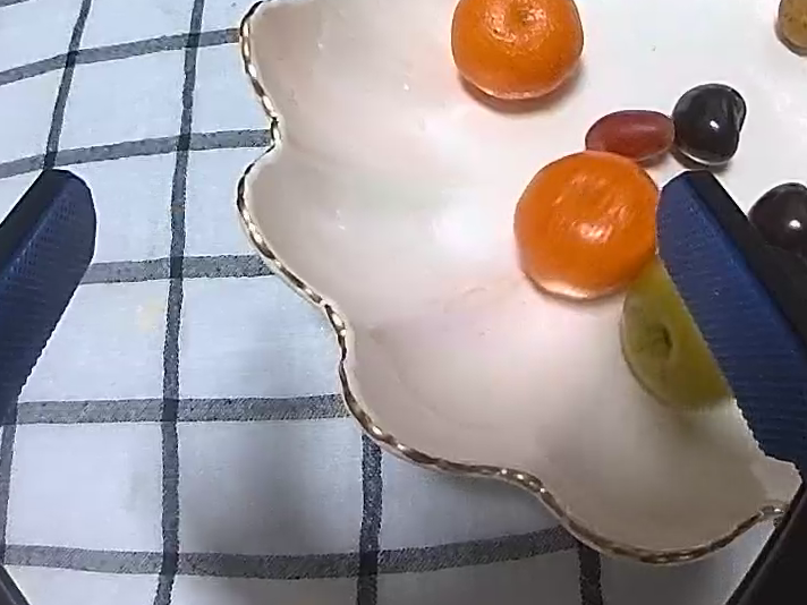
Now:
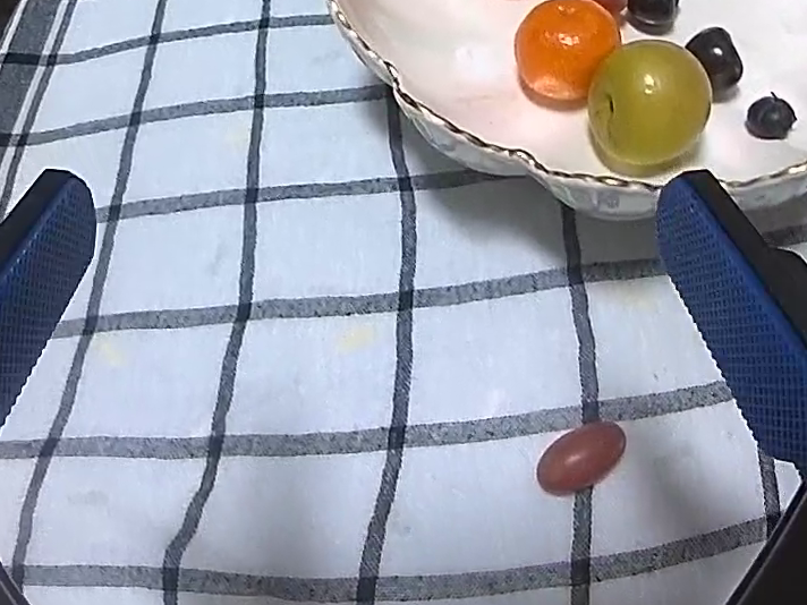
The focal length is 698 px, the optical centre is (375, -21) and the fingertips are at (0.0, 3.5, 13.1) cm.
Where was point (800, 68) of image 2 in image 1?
out of view
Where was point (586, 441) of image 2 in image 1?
out of view
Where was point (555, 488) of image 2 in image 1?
out of view
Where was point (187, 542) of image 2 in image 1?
out of view
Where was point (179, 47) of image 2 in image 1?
[80, 166]
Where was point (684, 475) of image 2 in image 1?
out of view
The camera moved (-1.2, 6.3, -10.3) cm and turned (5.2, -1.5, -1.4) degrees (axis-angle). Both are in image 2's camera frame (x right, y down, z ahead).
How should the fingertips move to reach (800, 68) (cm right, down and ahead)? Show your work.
In image 1: out of view, so can't triangulate
Depth ≈ 27.3 cm
Right of the camera ≈ 19.3 cm
Down from the camera ≈ 4.0 cm
From the fingertips = (right, down, depth) − fingertips = (19.3, 4.0, 27.3) − (0.0, 3.5, 13.1) = (19.3, 0.5, 14.2) cm
Between the fingers? no
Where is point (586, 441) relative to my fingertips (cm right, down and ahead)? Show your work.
In image 1: out of view, so can't triangulate
Depth ≈ 16.8 cm
Right of the camera ≈ 6.3 cm
Down from the camera ≈ 13.8 cm
From the fingertips = (right, down, depth) − fingertips = (6.3, 13.8, 16.8) − (0.0, 3.5, 13.1) = (6.3, 10.3, 3.7) cm
Between the fingers? no
